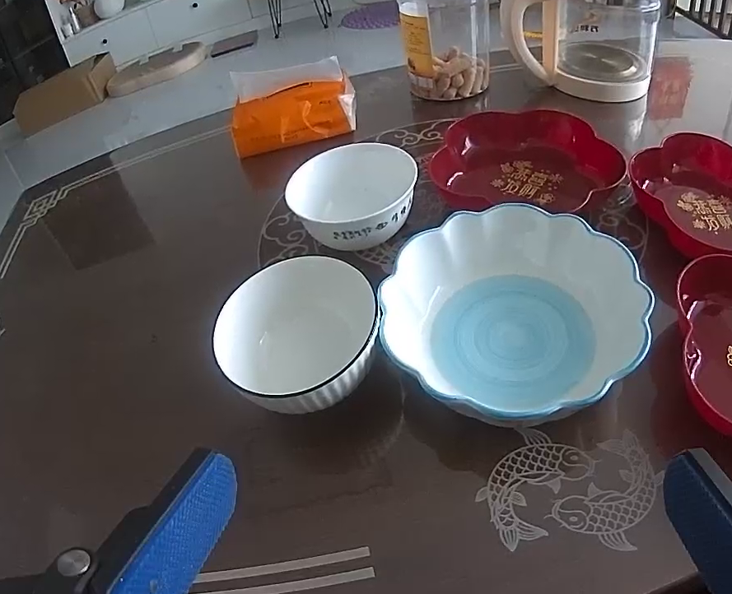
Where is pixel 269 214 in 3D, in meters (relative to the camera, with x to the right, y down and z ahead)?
(-0.100, -0.084, 0.510)

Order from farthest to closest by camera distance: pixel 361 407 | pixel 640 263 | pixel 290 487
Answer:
pixel 640 263 → pixel 361 407 → pixel 290 487

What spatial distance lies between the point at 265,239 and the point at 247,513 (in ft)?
0.866

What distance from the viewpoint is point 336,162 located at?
0.458m

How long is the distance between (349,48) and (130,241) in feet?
6.296

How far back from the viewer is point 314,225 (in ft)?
1.306

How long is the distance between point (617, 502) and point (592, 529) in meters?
0.024

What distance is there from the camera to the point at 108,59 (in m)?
2.443

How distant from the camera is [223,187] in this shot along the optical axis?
563mm

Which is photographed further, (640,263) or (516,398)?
(640,263)

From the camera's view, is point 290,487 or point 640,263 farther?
point 640,263

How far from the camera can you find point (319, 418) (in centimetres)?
34.3

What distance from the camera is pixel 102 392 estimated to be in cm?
39.8

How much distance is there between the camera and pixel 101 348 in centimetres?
43.2

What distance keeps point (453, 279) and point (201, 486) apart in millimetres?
302

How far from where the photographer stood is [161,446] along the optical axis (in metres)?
0.351

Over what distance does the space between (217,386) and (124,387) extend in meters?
0.094

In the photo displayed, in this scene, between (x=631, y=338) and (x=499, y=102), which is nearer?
(x=631, y=338)

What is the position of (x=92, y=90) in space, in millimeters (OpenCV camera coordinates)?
(-1560, -1127, 2358)

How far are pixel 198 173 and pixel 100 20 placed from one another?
9.041ft

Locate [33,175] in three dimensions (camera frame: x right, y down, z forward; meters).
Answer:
(-1.684, -0.595, 2.083)

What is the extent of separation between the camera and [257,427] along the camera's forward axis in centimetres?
34.8

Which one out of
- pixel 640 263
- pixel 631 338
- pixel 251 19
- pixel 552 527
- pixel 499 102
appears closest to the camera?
pixel 552 527
